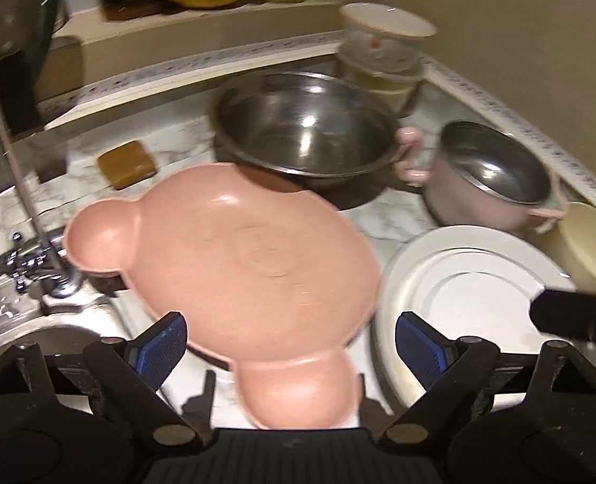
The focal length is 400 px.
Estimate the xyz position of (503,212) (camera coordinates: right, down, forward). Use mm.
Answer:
(175, -23, 307)

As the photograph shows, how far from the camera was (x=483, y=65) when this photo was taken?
42.0cm

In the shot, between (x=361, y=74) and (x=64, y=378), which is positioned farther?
(x=361, y=74)

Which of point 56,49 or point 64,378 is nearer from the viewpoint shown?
point 64,378

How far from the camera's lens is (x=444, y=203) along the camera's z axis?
1.129ft

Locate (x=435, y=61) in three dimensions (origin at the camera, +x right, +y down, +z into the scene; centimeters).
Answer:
(18.5, -24.0, 47.3)

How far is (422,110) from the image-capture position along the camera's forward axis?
0.507m

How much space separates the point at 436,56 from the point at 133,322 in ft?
1.559

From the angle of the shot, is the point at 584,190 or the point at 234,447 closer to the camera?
the point at 234,447

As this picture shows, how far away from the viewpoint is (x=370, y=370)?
0.266 m

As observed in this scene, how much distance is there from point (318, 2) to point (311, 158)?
21.3 cm

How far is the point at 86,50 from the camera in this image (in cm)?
30.0

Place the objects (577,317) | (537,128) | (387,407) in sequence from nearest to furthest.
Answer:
1. (577,317)
2. (387,407)
3. (537,128)

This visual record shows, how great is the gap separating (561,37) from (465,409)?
0.438 m

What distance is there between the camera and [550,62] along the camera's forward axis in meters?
0.347

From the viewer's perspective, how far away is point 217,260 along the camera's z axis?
12.20 inches

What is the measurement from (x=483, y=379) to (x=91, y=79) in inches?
15.40

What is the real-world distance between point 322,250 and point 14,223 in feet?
0.927

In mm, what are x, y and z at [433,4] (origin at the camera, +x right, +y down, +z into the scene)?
(178, -306, 430)

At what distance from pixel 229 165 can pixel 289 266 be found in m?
0.104

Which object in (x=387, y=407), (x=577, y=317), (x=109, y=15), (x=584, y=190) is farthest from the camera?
(x=584, y=190)

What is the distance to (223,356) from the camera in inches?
9.12

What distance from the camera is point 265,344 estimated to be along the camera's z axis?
0.857 ft
